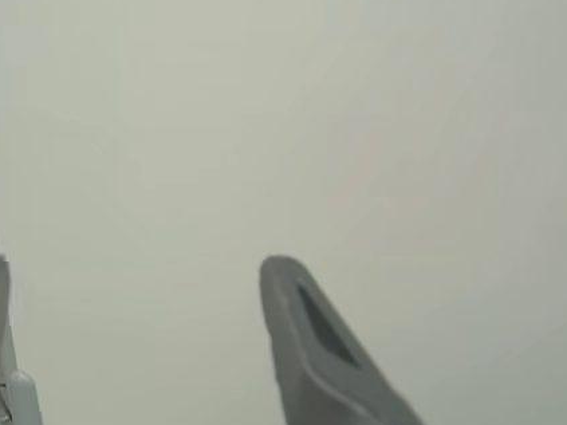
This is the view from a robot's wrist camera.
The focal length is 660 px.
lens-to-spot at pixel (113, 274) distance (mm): 749
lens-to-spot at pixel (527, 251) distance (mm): 617
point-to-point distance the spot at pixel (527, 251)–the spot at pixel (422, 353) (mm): 138
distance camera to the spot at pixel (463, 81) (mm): 593
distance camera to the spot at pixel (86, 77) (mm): 686
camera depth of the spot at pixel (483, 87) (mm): 591
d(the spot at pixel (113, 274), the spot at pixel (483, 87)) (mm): 432
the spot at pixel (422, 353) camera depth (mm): 669
